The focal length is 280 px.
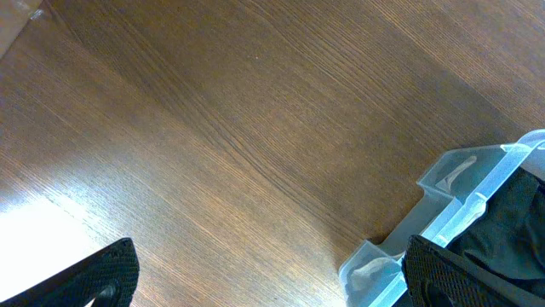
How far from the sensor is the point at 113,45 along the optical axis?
371 mm

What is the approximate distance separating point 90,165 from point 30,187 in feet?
0.300

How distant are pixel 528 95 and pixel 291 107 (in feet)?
1.053

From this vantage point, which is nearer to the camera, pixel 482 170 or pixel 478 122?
pixel 482 170

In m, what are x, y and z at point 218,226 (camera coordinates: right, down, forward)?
(-0.076, 0.099, 0.381)

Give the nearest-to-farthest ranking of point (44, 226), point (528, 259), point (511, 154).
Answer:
point (511, 154) → point (528, 259) → point (44, 226)

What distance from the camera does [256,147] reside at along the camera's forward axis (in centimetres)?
37.6

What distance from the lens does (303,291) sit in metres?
0.385

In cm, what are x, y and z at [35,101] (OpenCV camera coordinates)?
(-32.7, -7.3, 37.5)

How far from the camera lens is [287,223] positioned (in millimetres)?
380

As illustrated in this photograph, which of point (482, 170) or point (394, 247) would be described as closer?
point (482, 170)

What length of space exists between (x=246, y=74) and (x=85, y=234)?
316 millimetres

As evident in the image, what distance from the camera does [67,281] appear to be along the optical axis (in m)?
0.065

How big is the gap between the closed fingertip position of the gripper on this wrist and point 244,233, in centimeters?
29.8

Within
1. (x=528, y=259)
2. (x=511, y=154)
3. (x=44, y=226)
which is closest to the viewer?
(x=511, y=154)

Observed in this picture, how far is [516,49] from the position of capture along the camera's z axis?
368 millimetres

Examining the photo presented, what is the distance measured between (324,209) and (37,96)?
422 millimetres

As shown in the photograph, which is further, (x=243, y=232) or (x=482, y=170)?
(x=243, y=232)

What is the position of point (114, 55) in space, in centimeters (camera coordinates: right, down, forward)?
(-21.5, -13.5, 37.2)

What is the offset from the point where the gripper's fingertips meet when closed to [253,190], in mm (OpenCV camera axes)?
(-26, 16, 283)

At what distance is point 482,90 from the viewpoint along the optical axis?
37.1 cm

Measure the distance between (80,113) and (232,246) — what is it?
276mm

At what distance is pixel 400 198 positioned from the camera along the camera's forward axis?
378 millimetres

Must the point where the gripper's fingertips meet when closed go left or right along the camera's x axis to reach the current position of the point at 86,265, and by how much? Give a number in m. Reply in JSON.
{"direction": "left", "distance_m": 0.049}

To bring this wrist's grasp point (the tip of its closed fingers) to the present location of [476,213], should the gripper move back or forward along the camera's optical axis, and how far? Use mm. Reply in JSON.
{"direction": "forward", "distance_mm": 163}

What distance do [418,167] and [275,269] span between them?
242 mm

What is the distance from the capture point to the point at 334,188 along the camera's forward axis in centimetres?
37.8
